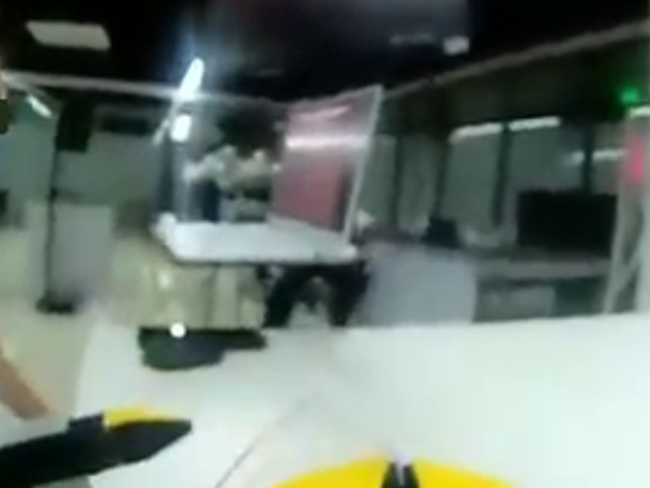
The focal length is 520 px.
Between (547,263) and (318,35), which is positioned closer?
(318,35)

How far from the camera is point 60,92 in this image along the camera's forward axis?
12.457 feet

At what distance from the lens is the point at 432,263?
256.9cm

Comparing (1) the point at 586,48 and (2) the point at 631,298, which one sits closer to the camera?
(2) the point at 631,298

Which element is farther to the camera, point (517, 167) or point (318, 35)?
point (517, 167)

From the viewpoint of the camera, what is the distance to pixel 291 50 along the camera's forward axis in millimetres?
851

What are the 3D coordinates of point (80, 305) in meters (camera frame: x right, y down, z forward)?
(-1.754, 0.452, 3.467)

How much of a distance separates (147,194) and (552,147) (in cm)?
307.5

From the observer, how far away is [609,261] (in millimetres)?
2673

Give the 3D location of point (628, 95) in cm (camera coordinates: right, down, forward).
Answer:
(192.7, -94.9, 286.5)

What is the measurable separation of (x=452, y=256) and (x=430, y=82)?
8.067ft

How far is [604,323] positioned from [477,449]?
69.1cm

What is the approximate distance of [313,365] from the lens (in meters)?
0.637

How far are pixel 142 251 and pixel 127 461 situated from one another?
12.735 feet

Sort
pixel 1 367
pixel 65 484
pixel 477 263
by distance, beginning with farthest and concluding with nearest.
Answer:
pixel 477 263, pixel 1 367, pixel 65 484

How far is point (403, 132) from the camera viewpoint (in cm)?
470.8

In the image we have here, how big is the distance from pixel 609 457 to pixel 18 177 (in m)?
4.248

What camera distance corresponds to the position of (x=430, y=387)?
582 mm

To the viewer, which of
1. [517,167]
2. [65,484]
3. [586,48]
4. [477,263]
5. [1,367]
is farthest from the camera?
[517,167]

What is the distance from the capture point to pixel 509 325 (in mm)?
914

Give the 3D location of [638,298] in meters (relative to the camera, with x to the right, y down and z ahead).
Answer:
(1.767, 0.331, 2.601)

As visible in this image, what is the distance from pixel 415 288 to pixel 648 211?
1422 mm

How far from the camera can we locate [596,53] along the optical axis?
307.8cm
